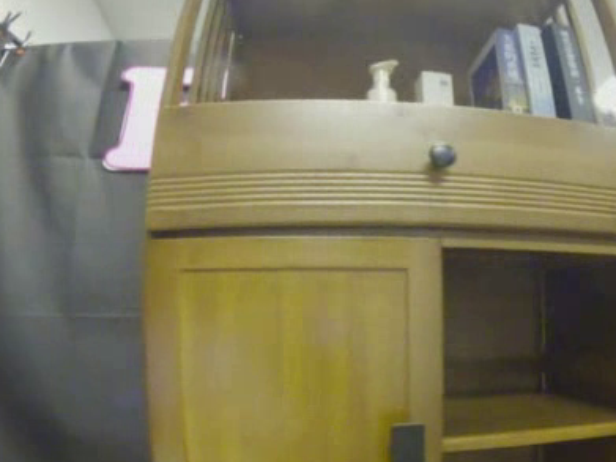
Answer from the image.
Looking from the camera, how much further away is the spot at pixel (434,52) than the brown wooden double-door shoe cabinet at (404,286)? (Unit: cm) 50.5
Tell me the distance from the camera to the spot at pixel (136,131). (Unit: cm) 120.4
I need to know: is the spot at pixel (569,324) over 100cm from the camera? (yes/no) No
From this vantage point, how far off is the spot at pixel (498,92)? (Unit: cm) 74.7
